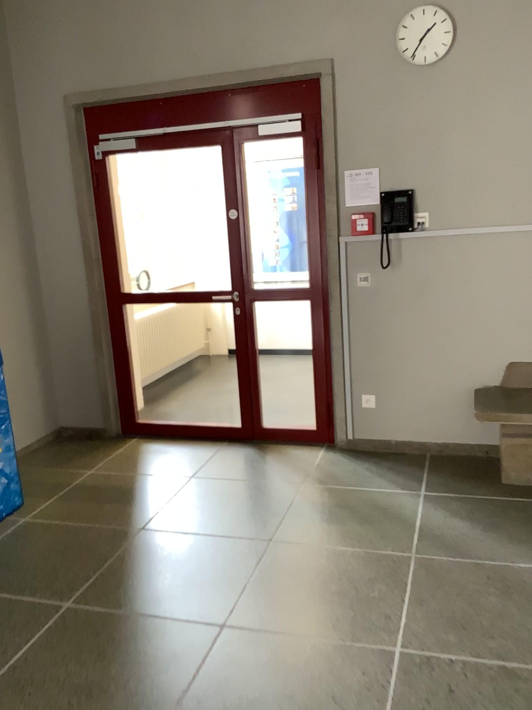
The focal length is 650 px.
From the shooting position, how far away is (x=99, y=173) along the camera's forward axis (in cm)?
459

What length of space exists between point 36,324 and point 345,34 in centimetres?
297

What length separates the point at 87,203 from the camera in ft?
15.1

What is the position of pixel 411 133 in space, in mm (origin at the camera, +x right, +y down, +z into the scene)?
(868, -1317, 3846)

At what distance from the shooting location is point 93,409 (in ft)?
16.3

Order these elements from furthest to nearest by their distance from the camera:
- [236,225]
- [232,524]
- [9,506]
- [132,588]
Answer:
1. [236,225]
2. [9,506]
3. [232,524]
4. [132,588]

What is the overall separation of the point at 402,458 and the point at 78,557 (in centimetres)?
209

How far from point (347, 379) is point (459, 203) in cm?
132

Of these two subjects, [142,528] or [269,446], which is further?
[269,446]

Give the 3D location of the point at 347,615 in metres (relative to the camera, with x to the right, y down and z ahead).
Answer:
(0.33, 1.05, 2.61)

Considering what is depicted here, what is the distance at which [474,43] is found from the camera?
11.9 feet

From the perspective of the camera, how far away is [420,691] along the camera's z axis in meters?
2.19

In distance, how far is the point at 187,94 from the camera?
4210 millimetres

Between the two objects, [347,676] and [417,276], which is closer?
[347,676]

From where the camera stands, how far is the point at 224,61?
4079 mm

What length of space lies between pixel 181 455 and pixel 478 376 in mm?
2043

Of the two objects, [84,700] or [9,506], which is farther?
[9,506]

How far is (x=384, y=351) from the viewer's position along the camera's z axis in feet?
13.8

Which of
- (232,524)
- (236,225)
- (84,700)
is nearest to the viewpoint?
(84,700)

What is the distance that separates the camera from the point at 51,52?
14.5ft

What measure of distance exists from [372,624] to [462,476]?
1547 millimetres

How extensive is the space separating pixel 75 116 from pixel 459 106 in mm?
2566

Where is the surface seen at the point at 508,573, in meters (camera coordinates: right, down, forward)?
(1.05, 0.95, 2.83)
